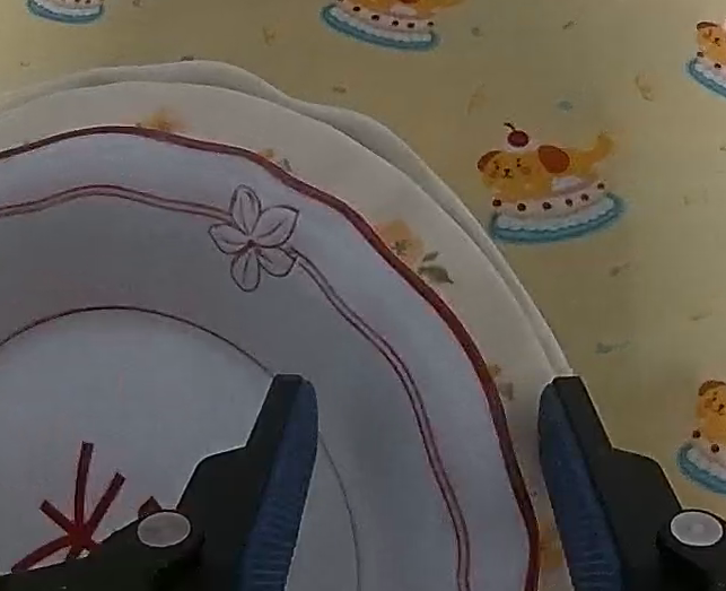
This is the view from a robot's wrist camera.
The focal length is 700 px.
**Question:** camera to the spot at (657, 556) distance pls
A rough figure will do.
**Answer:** About 0.08 m

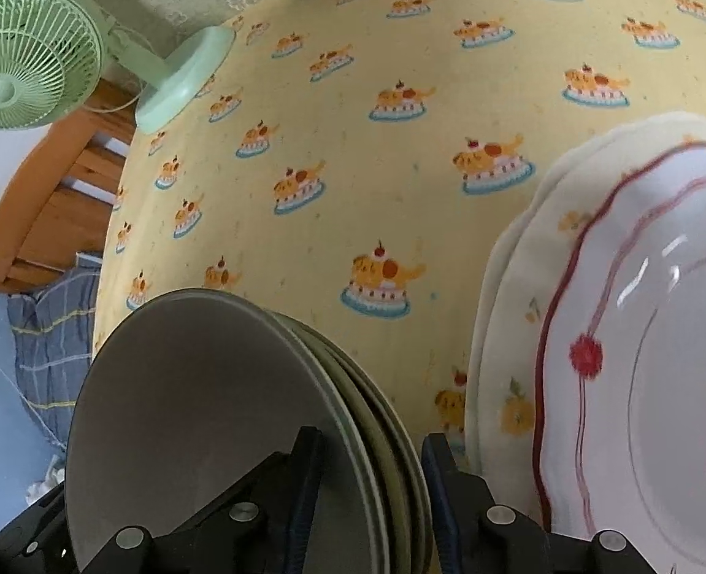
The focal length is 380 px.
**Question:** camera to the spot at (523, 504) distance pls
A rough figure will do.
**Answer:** About 0.09 m

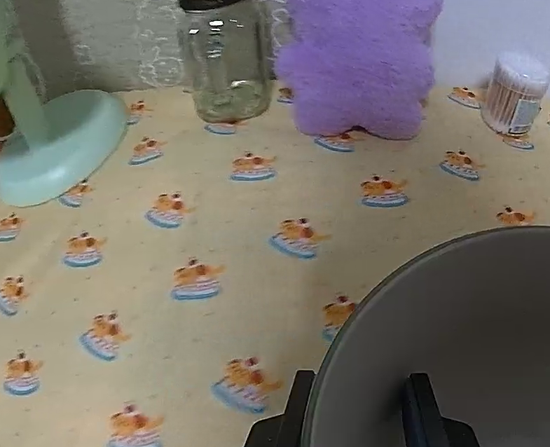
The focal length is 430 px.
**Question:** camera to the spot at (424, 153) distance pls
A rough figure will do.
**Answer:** About 0.37 m

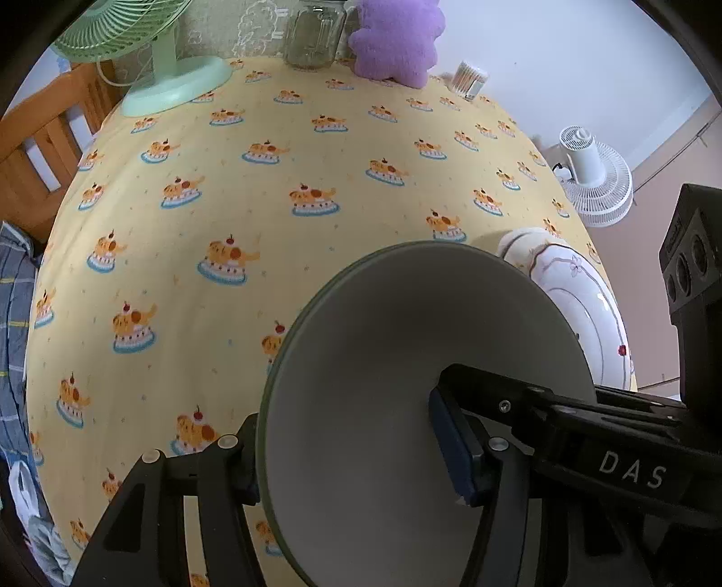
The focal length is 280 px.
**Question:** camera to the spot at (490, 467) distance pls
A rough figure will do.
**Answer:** About 0.07 m

